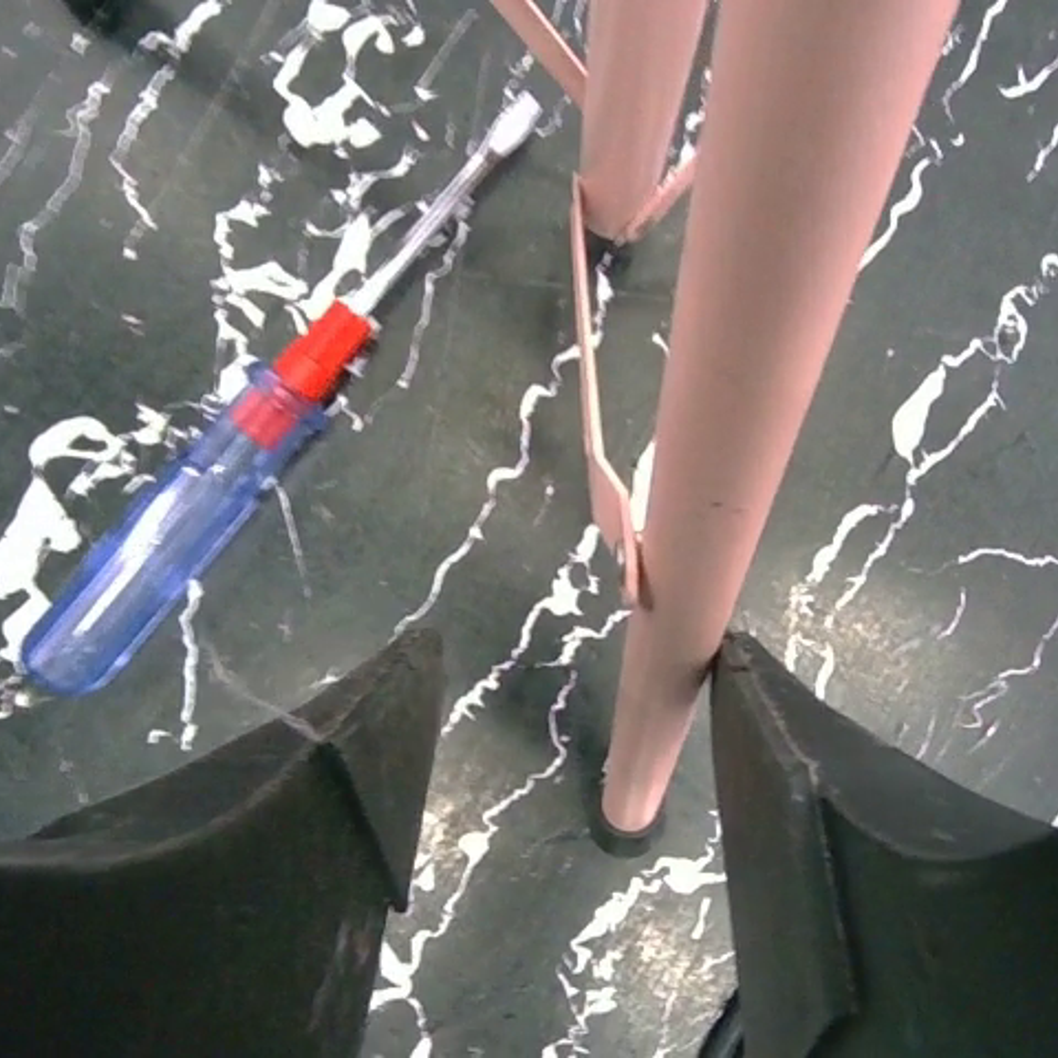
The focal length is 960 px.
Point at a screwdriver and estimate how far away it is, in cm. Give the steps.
Pixel: (126, 585)
Edge pixels: (41, 686), (534, 101)
Size in the image = √((534 - 41)² + (686 - 101)²) = 765 px
Physical size ≈ 19.8 cm
Distance from the camera = focal length · physical size / size in the image = 960 · 19.8 / 765 = 24.8 cm
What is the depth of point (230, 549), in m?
0.25
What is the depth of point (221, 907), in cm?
6.5
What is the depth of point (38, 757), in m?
0.25
